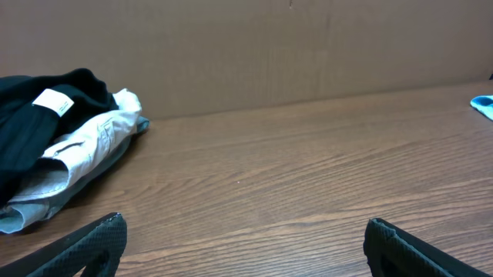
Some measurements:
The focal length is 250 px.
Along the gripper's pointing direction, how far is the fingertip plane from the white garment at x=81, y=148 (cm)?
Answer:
20.0cm
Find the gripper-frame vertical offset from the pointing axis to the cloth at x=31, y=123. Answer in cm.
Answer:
down 3.4cm
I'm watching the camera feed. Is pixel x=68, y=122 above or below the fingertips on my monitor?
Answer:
above
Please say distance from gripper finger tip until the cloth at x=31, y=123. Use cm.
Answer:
30.8cm
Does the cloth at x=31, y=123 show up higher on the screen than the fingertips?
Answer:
yes
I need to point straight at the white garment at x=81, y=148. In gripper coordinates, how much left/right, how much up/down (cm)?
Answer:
left 20.6cm / down 7.4cm
